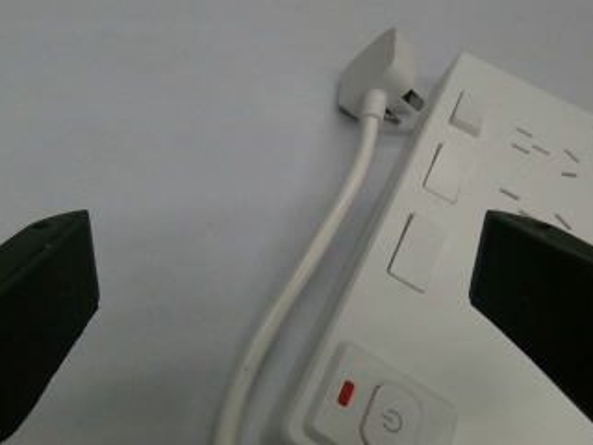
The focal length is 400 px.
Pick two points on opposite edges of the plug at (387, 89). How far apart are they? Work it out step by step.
True size ≈ 4.0 cm
Edges: (358, 55), (407, 112)
Apparent size = √((407 - 358)² + (112 - 55)²) = 75 px
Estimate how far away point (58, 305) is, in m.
0.077
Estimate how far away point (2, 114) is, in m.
0.172
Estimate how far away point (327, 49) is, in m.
0.236
